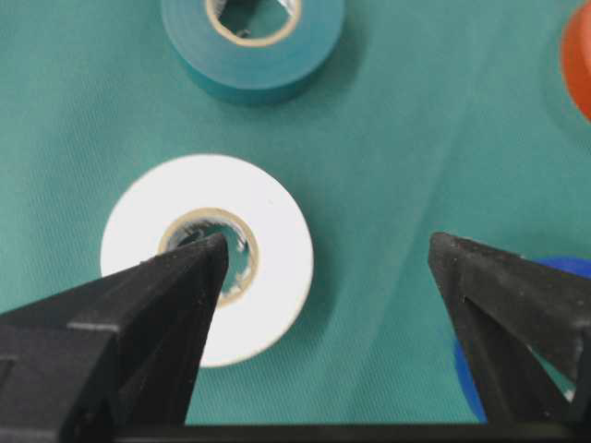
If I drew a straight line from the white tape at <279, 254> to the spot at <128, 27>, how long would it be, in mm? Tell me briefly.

roughly 117mm

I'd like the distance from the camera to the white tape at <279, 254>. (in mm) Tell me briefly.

About 220mm.

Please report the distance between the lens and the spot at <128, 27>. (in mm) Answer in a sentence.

It's roughly 250mm from the lens.

